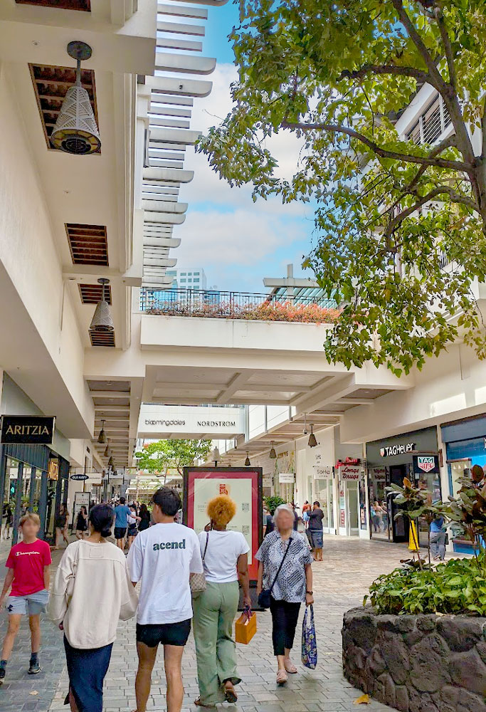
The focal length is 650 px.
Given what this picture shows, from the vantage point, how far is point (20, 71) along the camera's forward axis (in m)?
5.22

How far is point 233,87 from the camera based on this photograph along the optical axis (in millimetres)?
6242

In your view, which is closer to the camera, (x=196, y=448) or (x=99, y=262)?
(x=99, y=262)

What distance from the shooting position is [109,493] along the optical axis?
2443 inches

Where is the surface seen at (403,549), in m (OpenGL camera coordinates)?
(5.14, -6.20, -20.94)

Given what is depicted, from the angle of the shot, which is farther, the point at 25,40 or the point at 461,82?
the point at 461,82

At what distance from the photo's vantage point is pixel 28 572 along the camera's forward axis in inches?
244

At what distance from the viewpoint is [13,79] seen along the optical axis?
17.4 ft

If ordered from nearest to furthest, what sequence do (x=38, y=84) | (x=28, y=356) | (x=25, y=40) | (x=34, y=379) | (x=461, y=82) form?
(x=25, y=40) < (x=38, y=84) < (x=461, y=82) < (x=28, y=356) < (x=34, y=379)

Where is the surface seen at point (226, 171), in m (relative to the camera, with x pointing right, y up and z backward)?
(-0.17, 1.89, -6.66)

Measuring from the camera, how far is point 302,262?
7.18 meters

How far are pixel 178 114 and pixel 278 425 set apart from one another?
16.0 metres

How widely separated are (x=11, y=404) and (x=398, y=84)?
828cm

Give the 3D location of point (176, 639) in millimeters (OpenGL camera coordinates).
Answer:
(-451, -1928, -4449)

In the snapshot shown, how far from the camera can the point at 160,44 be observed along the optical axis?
12.9m

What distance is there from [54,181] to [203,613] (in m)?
4.68

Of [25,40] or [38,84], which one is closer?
[25,40]

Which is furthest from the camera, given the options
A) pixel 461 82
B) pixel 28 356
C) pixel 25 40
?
pixel 28 356

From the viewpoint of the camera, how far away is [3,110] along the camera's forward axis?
5129 millimetres

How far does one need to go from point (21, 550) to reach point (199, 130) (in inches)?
533

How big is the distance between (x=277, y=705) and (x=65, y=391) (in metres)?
8.53

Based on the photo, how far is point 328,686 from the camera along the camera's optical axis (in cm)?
571

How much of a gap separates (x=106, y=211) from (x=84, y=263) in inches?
86.5
